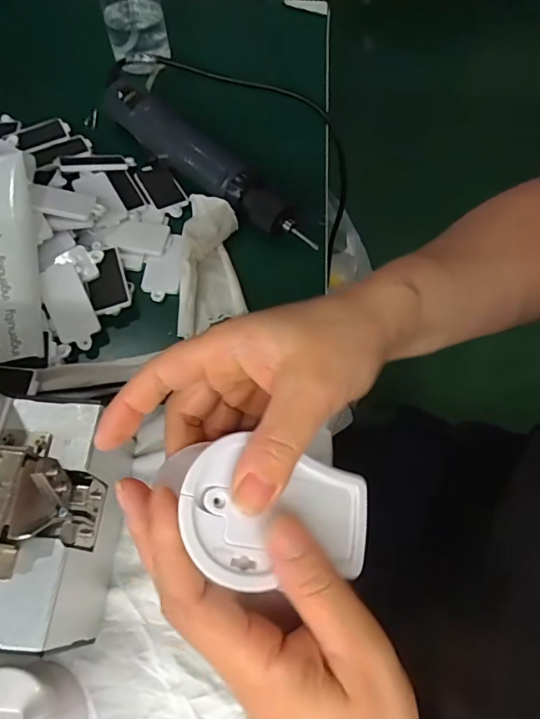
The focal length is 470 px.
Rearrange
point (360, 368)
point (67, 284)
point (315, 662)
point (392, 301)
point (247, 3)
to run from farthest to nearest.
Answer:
point (247, 3) > point (67, 284) > point (392, 301) > point (360, 368) > point (315, 662)

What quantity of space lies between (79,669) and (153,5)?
59.6 centimetres

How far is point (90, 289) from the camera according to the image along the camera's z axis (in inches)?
15.05

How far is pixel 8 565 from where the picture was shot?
9.13 inches

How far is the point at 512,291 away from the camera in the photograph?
0.957 feet

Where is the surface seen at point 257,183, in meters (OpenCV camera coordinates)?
(-0.011, -0.152, 0.408)

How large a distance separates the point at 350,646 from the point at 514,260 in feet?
0.760

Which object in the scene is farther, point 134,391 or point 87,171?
point 87,171

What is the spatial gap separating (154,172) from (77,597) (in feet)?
1.179

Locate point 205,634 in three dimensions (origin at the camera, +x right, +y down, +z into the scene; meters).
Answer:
(-0.024, 0.102, 0.175)

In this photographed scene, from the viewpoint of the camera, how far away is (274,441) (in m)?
0.194

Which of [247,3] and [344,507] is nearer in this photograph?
[344,507]

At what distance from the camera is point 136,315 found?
0.391 meters

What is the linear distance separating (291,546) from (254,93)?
0.462 metres

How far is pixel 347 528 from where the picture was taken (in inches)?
8.55

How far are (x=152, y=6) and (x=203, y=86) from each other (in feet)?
0.325

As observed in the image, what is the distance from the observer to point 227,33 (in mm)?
622

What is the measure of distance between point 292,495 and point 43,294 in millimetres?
269

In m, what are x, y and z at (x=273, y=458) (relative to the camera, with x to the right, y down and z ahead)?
(0.001, 0.041, 0.193)

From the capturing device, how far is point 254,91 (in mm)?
488

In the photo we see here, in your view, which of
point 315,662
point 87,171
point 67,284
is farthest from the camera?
point 87,171

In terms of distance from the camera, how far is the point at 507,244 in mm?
291

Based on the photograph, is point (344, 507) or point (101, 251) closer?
point (344, 507)
